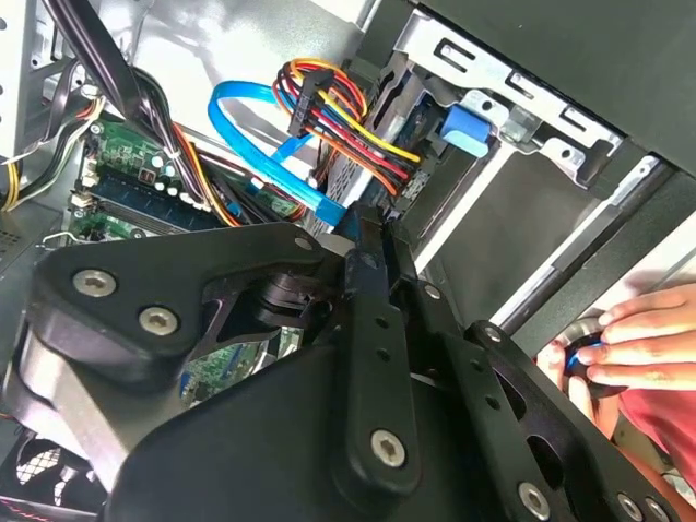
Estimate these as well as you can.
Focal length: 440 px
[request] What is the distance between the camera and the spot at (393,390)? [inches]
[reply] approximately 2.9 in
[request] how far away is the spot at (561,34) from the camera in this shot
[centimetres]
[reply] approximately 12.0 cm
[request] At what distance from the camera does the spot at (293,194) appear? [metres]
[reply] approximately 0.155 m
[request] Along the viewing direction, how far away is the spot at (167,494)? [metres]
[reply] approximately 0.051 m
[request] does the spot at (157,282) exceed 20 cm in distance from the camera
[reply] no
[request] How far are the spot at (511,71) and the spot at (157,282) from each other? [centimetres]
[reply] approximately 11.5 cm
